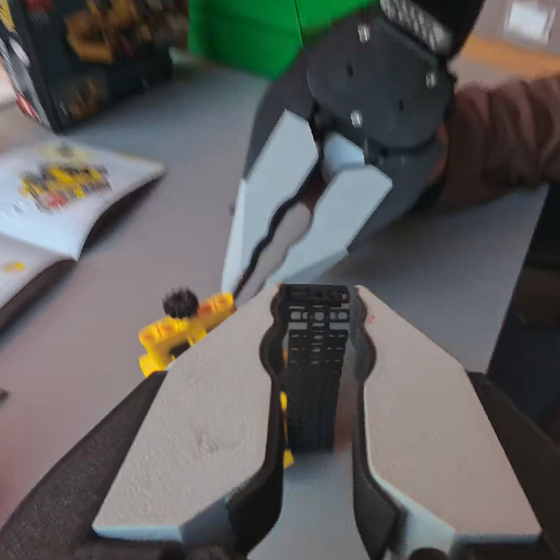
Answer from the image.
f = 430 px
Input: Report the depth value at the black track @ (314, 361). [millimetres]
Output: The camera is 155mm from the black track @ (314, 361).
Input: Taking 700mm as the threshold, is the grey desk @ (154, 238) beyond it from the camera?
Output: no
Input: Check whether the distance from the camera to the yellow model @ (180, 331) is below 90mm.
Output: no
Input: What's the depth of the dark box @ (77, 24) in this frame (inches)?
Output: Its depth is about 14.9in.
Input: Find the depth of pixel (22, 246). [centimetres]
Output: It's roughly 30.0cm from the lens.
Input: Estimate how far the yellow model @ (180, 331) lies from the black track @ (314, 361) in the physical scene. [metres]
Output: Around 0.052m, point to point.
